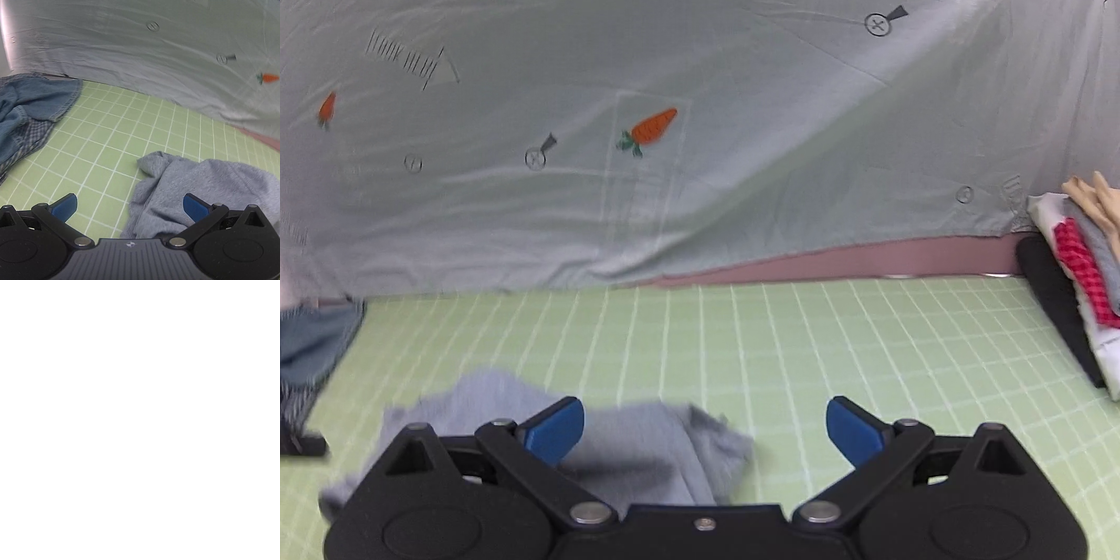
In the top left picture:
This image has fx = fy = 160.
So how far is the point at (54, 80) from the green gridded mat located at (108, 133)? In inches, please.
11.3
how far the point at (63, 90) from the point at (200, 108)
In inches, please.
15.3
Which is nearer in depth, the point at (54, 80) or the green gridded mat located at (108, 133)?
green gridded mat located at (108, 133)
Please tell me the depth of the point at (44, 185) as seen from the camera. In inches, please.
9.2
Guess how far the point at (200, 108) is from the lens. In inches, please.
17.3
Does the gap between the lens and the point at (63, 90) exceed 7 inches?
Yes
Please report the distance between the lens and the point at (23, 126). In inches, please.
10.9
